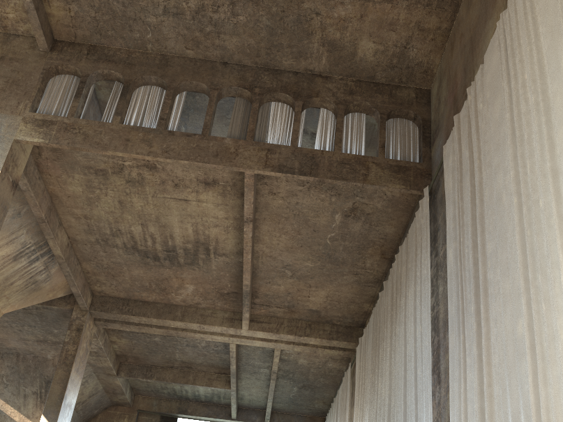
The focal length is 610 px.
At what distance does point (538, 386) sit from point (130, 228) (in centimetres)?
1144

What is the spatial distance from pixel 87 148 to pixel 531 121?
8.14 metres

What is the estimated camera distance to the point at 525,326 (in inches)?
233

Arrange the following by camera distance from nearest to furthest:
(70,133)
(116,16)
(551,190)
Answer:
(551,190) < (70,133) < (116,16)

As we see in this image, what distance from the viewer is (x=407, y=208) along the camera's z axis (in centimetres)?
1330

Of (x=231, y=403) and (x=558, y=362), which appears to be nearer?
(x=558, y=362)

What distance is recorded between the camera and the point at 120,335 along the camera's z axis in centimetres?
2049

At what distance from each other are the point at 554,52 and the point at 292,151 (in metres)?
6.26

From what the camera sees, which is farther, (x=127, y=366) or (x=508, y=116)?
(x=127, y=366)

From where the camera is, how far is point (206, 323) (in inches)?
704

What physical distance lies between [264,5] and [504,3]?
15.8 feet

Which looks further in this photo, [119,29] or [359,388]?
[359,388]

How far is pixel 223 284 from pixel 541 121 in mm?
11444

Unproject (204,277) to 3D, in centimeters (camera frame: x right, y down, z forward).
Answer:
(-209, 180, 1663)

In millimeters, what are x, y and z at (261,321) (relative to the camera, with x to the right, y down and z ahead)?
(-607, 3288, 18020)

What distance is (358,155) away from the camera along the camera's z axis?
12313mm

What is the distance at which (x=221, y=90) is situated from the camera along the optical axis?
13.1 meters

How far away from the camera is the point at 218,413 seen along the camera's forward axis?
997 inches

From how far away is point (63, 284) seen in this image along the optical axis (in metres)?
17.4

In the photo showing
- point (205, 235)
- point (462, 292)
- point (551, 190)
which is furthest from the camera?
point (205, 235)

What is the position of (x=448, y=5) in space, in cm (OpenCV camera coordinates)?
(309, -374, 1195)

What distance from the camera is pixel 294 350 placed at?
18660 millimetres

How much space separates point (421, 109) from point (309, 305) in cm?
665
